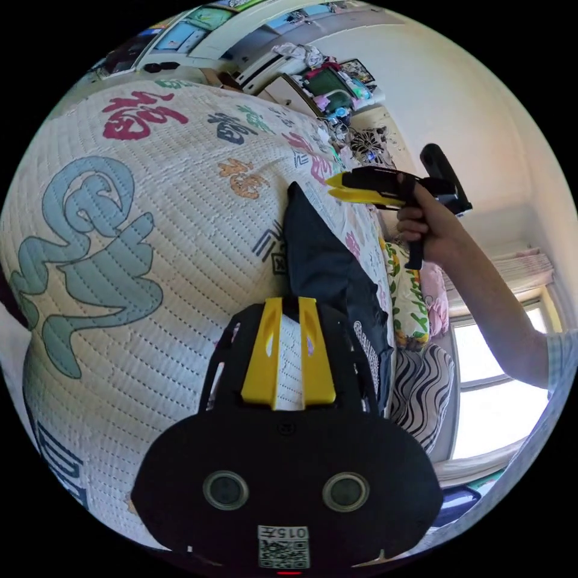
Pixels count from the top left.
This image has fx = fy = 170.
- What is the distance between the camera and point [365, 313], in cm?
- Approximately 47.6 cm.
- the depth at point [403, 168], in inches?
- Approximately 49.3 in.
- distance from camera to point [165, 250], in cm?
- Approximately 11.4 cm.
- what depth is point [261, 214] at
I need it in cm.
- Approximately 20.4 cm.
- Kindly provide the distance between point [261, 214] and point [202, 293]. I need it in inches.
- Approximately 5.1 in.
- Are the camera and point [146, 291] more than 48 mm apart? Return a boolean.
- True
